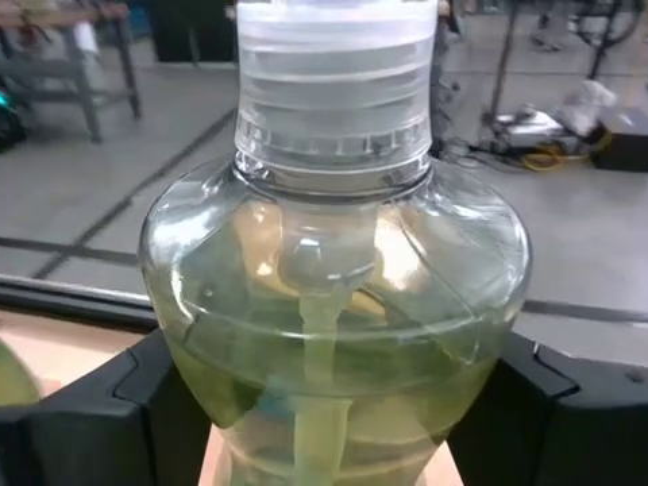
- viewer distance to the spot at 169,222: 8cm.
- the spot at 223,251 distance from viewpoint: 7cm.
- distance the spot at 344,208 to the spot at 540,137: 280cm.
